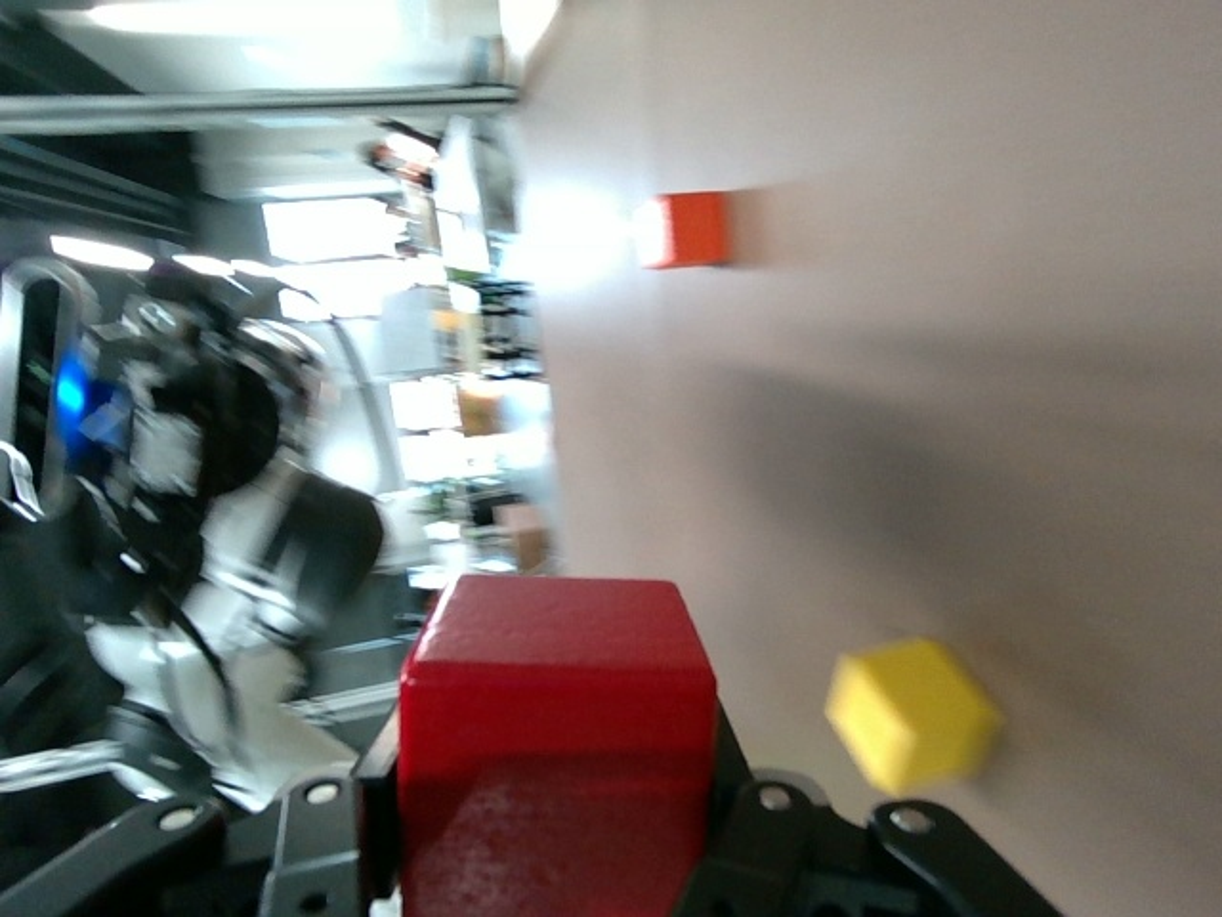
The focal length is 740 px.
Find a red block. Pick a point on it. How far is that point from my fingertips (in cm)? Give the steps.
Where the fingertips would meet: at (567, 730), depth ≈ 16.4 cm
Red block: at (558, 698), depth ≈ 11.6 cm
Forward = object depth - fingertip depth = 11.6 - 16.4 = -4.8 cm
Right of the fingertips ≈ 0.2 cm
Down from the fingertips ≈ -2.2 cm
Straight-line distance = √(forward² + right² + down²) = √((-4.8)² + 0.2² + (-2.2)²) = 5.3 cm
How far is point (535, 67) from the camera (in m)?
1.079
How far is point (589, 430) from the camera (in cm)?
107.5
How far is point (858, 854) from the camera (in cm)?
10.7
